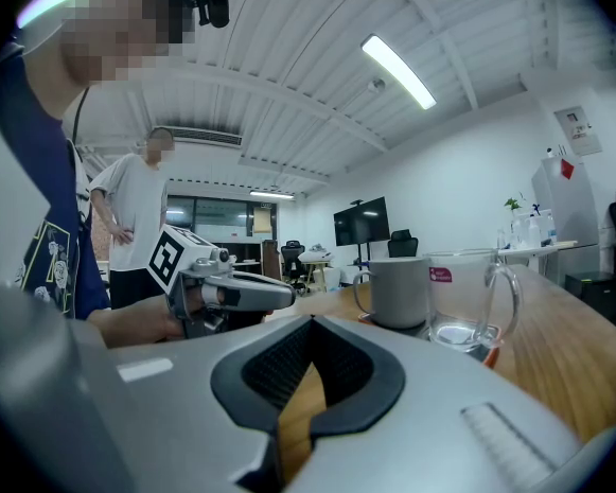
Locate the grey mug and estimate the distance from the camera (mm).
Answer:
[399, 293], 186 mm

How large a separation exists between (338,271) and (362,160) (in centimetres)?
262.6

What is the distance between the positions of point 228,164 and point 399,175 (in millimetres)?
3616

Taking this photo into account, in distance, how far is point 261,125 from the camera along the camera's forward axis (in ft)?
7.117

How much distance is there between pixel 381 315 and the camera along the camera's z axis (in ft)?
0.653

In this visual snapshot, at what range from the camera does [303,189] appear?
473.2 cm

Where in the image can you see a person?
(132,225)

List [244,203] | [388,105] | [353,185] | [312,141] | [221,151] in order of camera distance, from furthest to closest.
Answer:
[244,203], [353,185], [312,141], [221,151], [388,105]

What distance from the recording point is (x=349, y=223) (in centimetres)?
307.2

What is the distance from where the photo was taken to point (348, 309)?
0.345 meters

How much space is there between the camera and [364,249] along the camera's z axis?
311.8 cm

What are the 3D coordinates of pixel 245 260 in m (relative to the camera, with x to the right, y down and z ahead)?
(-0.824, 0.186, 2.037)

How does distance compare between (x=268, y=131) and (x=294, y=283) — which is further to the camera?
(x=294, y=283)

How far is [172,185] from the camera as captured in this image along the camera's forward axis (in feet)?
11.679

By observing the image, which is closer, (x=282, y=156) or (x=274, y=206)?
(x=282, y=156)

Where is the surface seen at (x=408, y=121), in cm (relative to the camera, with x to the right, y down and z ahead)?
(167.8, -207.6, 194.7)

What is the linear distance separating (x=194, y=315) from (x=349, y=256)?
3514 millimetres

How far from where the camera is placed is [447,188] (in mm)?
1802

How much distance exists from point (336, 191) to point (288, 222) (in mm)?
1867

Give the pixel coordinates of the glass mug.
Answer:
[473,299]
